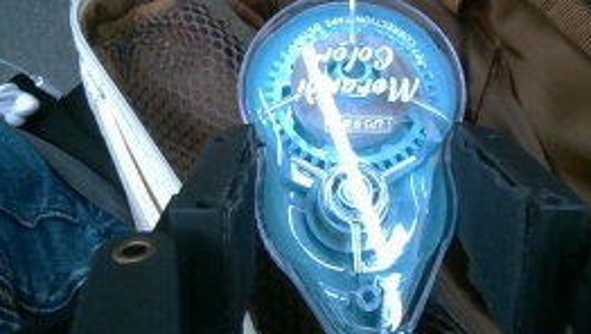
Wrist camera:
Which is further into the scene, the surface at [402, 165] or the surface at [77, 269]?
surface at [77, 269]
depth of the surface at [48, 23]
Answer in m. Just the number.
1.277
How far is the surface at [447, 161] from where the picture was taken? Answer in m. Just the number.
0.099
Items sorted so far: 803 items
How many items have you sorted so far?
803 items
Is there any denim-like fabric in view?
Yes, at the lower left.
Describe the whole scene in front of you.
Two dark gripper jaws are on either side of a shiny, translucent blue correction tape dispenser, whose printed lettering appears upside down. Behind it are brown fabric and mesh with a pale strip running along the edge. Blue denim-like fabric, something black and a small white object are at the left.
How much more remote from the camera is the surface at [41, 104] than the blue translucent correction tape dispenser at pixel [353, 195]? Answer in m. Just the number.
0.227
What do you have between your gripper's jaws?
A blue correction tape dispenser.
